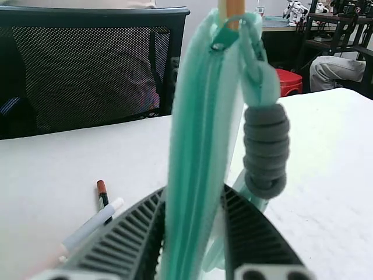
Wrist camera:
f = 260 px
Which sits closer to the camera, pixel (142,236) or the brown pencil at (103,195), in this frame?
Pixel (142,236)
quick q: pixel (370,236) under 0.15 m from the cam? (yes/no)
No
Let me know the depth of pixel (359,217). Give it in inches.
Roughly 14.0 in
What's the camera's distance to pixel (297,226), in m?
Roughly 0.337 m
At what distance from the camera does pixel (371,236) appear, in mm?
Roughly 328 mm
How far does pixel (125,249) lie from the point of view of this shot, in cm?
Roughly 9.5 cm
